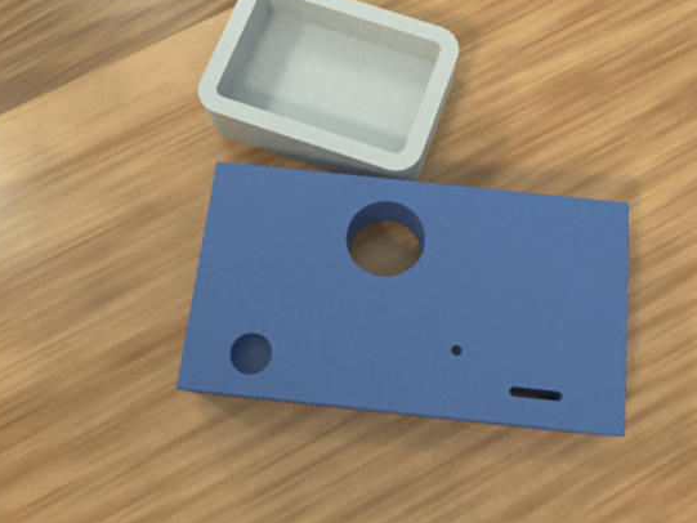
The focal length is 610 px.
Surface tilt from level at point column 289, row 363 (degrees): 0
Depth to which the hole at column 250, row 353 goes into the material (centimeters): 1.0
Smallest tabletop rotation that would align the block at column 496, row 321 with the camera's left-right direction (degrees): 7
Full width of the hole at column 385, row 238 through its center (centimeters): 3.3
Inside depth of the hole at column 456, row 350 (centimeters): 0.6
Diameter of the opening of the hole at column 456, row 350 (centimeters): 0.4
